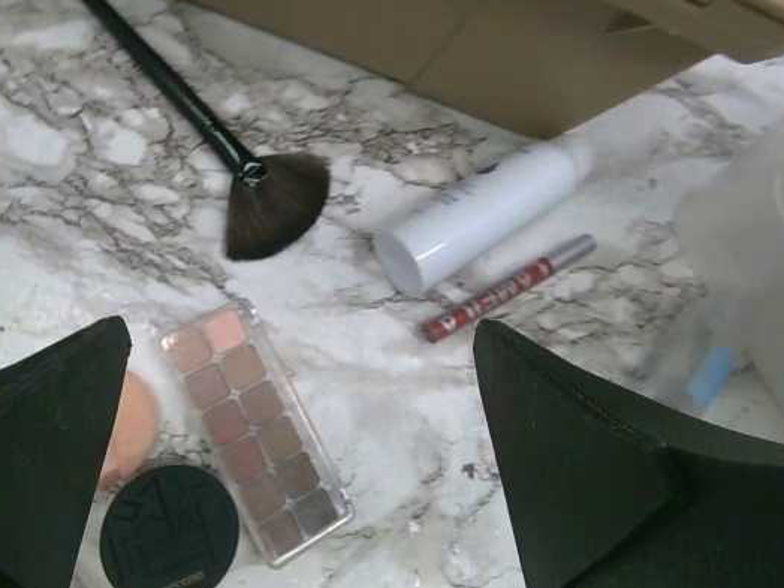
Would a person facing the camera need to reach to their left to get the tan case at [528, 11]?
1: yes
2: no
1: yes
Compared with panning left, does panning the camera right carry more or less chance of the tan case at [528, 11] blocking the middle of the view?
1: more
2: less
1: more
